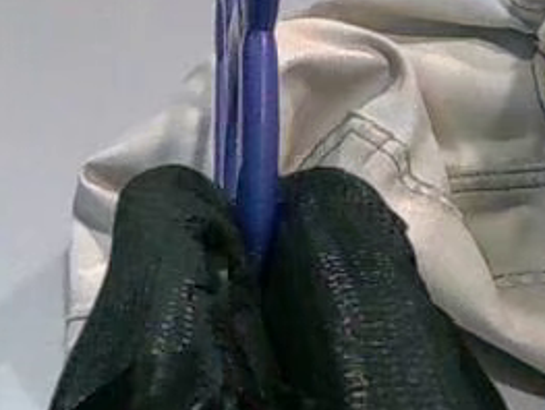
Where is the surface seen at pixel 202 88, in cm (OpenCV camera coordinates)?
(-2.6, -4.2, 29.9)

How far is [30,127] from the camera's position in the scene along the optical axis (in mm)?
458

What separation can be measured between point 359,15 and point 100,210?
0.174m

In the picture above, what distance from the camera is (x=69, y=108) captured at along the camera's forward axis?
0.475m

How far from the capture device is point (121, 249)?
0.077 meters

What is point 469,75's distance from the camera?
0.331 meters

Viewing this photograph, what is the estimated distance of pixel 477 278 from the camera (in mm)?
266

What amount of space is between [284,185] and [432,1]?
31.7 cm

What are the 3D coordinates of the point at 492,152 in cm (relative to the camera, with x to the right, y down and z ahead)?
(8.1, -2.0, 32.5)

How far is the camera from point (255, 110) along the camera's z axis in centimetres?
9.9

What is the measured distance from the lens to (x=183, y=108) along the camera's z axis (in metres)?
0.291

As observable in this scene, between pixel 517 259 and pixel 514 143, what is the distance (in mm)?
47

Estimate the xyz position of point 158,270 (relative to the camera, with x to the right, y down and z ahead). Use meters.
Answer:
(-0.010, 0.006, 0.072)

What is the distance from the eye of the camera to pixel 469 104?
1.072 ft

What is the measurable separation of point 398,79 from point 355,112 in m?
0.020

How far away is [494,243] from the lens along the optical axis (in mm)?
308
